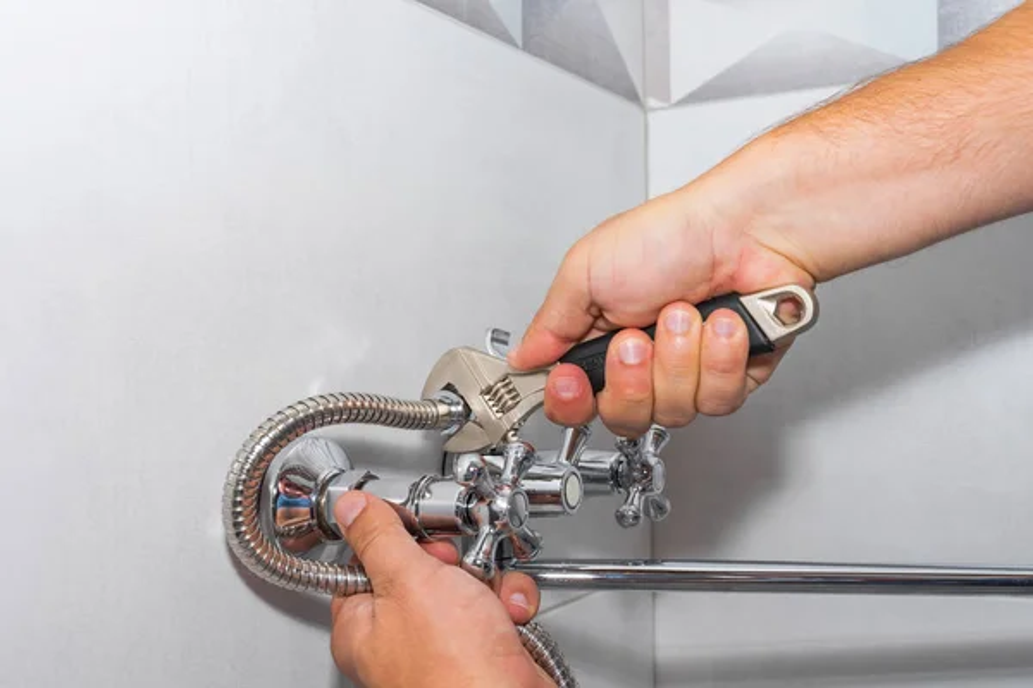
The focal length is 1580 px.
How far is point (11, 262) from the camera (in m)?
0.69
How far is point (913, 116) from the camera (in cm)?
80.3
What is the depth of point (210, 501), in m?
0.77
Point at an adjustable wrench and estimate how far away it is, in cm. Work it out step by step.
Location: (525, 389)
Edges: (422, 396), (815, 300)
Apparent size = sqrt((815 - 422)**2 + (396 - 300)**2) = 405 px
Physical size ~ 21.0 cm
Distance = focal length * physical size / apparent size = 1580 * 21.0 / 405 = 81.9 cm
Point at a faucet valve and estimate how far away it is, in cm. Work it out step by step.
Location: (498, 508)
Edges: (493, 577), (508, 442)
Apparent size = sqrt((508 - 493)**2 + (577 - 442)**2) = 136 px
Physical size ~ 6.5 cm
Distance = focal length * physical size / apparent size = 1580 * 6.5 / 136 = 75.5 cm
